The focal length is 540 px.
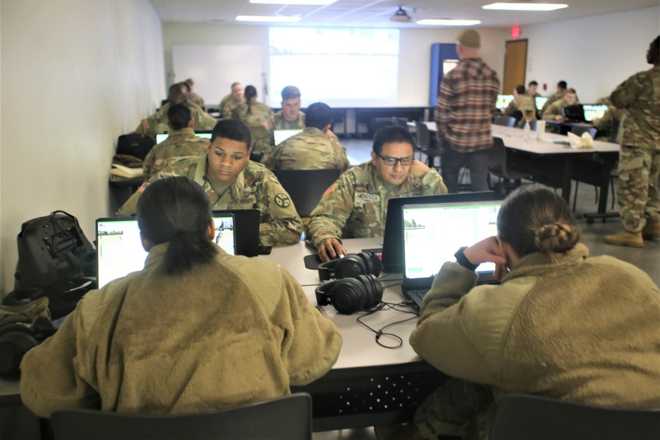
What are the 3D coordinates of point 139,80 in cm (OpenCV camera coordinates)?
(-235, -173, 672)

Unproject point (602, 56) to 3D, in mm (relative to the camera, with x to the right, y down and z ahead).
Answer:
(5169, -3108, 10328)

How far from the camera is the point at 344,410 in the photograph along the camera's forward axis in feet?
6.56

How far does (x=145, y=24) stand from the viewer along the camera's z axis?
25.8ft

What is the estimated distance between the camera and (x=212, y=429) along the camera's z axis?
3.33 feet

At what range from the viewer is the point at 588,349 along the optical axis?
1.15m

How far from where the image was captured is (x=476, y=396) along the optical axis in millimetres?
1525

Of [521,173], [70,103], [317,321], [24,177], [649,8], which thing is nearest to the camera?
[317,321]

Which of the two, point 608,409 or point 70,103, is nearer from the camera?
point 608,409

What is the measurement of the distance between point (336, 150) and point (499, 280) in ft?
10.1

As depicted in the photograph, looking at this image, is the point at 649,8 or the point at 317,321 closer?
the point at 317,321

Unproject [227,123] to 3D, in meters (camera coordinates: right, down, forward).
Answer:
(-0.48, -0.45, 2.53)

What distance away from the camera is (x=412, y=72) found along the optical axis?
13633 mm

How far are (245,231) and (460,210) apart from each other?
801 mm

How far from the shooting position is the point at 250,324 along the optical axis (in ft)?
3.78

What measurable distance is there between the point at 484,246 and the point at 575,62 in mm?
11221

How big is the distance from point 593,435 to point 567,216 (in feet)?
1.61

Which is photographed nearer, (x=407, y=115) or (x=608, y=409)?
(x=608, y=409)

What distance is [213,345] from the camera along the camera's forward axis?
3.67 feet

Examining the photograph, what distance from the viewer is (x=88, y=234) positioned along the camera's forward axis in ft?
10.9

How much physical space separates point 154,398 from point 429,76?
44.6ft

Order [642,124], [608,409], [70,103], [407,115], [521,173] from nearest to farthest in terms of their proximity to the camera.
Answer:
[608,409]
[70,103]
[642,124]
[521,173]
[407,115]

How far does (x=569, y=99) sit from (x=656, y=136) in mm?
5901
